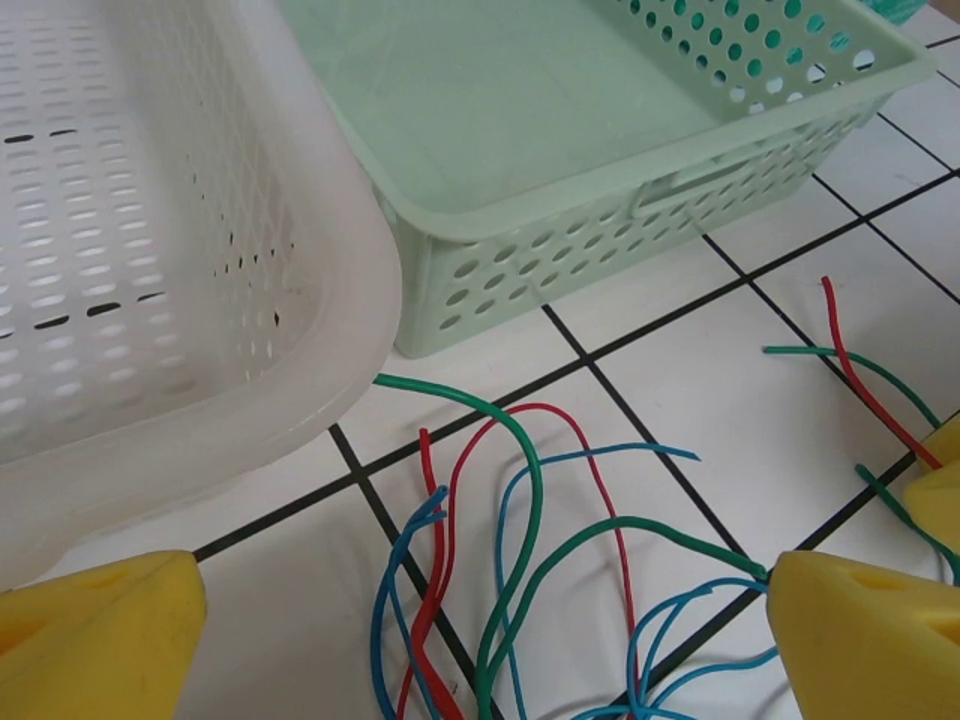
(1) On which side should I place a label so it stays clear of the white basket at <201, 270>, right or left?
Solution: Right
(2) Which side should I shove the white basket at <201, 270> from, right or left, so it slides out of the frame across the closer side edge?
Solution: Right
